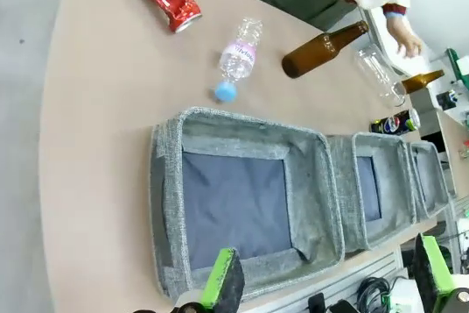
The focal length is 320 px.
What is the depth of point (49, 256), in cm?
27.4
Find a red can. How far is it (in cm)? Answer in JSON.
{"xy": [180, 8], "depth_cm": 43.3}
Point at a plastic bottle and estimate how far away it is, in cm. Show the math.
Pixel: (237, 60)
Opposite edges: (222, 54), (253, 65)
Size in the image = sqrt((253 - 222)^2 + (65 - 54)^2) = 33 px
Actual size ≈ 5.3 cm
Distance from the camera = focal length * actual size / size in the image = 320 * 5.3 / 33 = 51.4 cm
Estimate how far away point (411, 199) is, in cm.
74.0
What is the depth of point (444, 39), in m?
2.063
